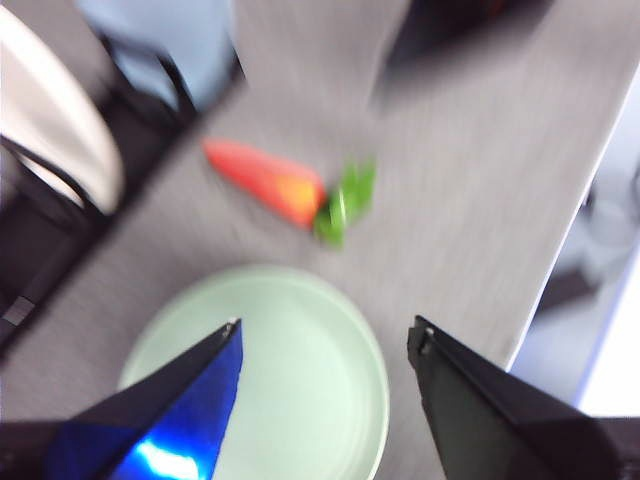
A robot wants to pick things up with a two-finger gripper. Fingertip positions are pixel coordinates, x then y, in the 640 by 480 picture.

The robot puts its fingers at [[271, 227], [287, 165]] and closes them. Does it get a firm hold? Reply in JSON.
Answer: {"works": true}

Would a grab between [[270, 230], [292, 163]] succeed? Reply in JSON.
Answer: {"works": true}

